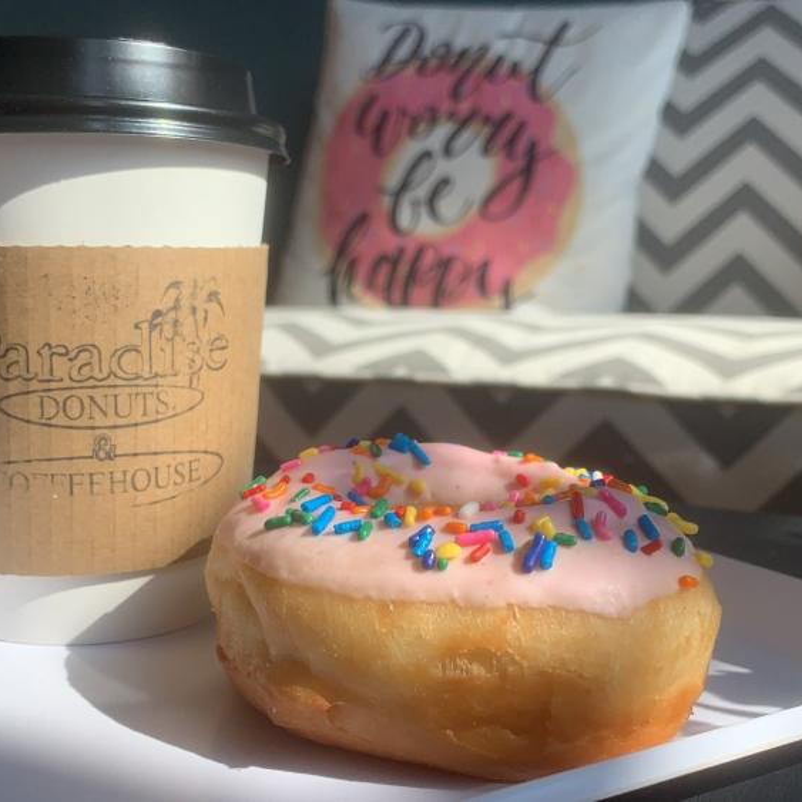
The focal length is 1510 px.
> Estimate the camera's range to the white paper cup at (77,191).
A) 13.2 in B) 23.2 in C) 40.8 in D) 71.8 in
A
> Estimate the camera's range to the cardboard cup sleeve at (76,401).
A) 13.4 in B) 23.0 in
A
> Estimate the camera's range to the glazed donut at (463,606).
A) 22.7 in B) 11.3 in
B
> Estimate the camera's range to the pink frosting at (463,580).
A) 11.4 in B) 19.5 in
A
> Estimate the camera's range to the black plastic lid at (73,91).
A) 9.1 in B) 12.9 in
B
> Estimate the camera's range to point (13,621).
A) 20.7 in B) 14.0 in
B
